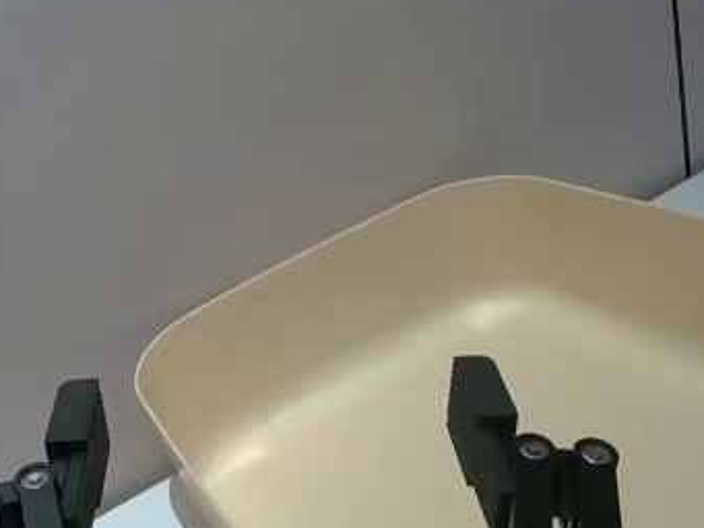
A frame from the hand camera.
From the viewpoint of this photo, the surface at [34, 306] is 362mm away.
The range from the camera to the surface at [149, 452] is 418mm.
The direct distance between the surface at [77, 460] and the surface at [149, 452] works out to 270mm.
